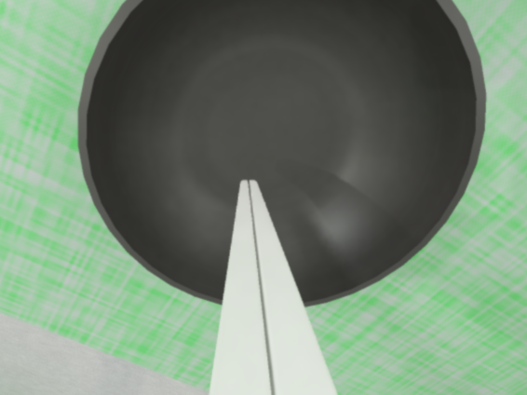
### depth of the bowl at (283, 110)
(in cm) A rough figure will do.
about 13 cm

### With respect to the gripper, is pixel (47, 83) located on the left or on the right?
left

### Going 3.2 cm along the direction the fingers point: short of pixel (93, 267) still? Reply YES or NO.
NO

### Q: lateral offset of the bowl at (283, 110) from the end effector's fingertips. (in cm) A rough figure will do.
2 cm right

### How far does pixel (47, 83) lie from the point of view of this shot, in cm? A rough figure will do.
about 13 cm

### Horizontal alignment with pixel (93, 267) requires moving which way, left or right?
left

